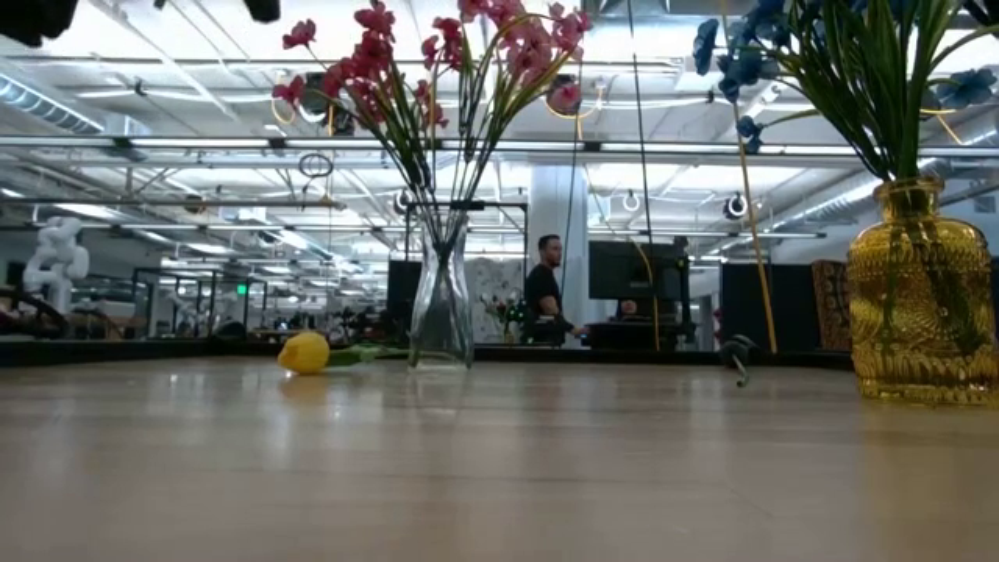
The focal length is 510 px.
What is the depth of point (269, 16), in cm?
38.5
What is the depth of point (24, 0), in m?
0.345
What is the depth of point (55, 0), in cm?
35.9
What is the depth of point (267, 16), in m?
0.384
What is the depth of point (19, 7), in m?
0.344
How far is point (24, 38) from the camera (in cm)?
36.1
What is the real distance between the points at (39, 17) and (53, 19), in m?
0.008
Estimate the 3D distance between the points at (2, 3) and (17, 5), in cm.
0.8
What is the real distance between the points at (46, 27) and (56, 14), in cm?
1.6
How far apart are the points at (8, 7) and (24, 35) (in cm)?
2.1
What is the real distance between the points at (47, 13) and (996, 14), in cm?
66.6
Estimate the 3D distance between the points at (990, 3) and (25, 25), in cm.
67.4
